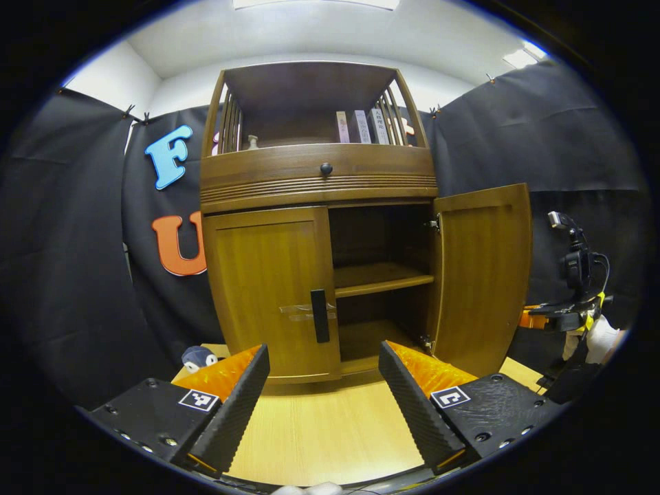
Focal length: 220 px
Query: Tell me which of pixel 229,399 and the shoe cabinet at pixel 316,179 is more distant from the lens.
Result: the shoe cabinet at pixel 316,179
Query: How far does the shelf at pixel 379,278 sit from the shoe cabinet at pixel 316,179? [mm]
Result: 321 millimeters
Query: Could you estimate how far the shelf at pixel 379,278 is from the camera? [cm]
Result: 56 centimeters
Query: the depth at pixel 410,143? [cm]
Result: 100 centimeters
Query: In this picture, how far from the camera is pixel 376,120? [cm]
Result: 63 centimeters
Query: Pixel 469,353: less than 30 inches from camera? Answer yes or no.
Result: yes
